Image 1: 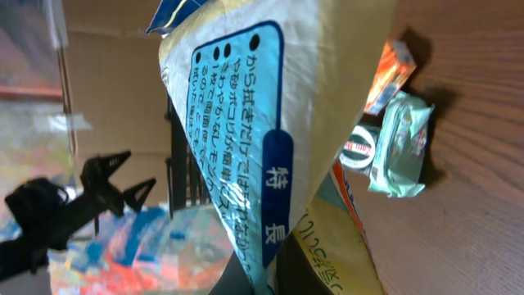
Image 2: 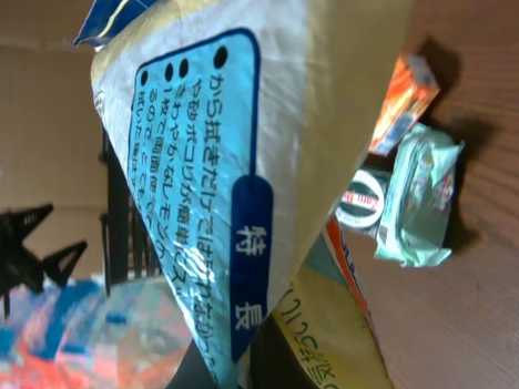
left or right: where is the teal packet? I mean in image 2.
Right
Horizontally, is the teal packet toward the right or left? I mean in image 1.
Right
